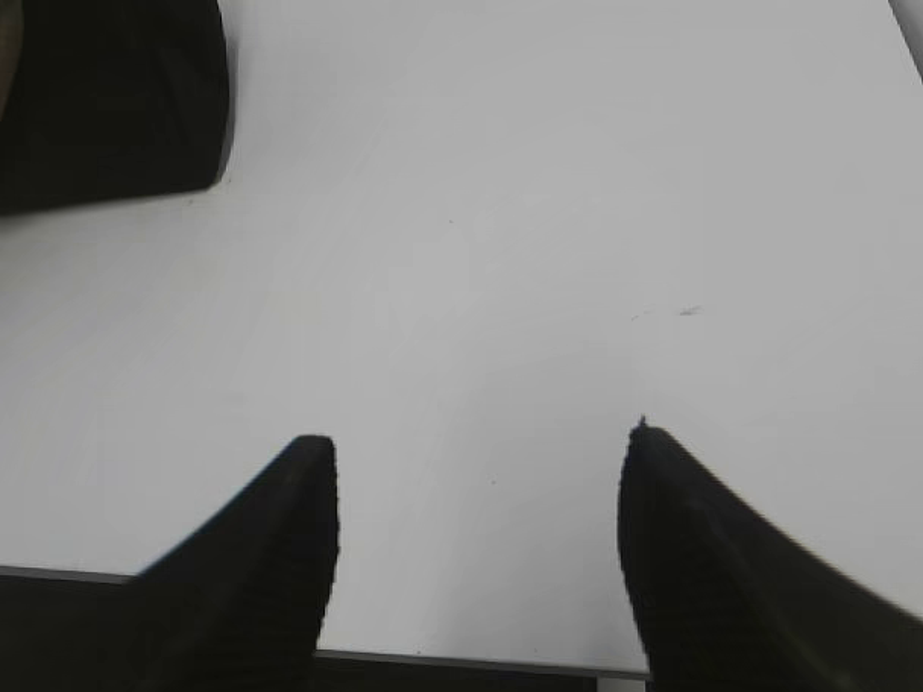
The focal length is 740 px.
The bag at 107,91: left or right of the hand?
For the bag at 107,91, it's left.
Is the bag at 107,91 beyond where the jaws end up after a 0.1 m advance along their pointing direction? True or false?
true
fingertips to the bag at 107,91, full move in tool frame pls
You'd move 0.182 m to the left, 0.029 m up and 0.298 m forward.
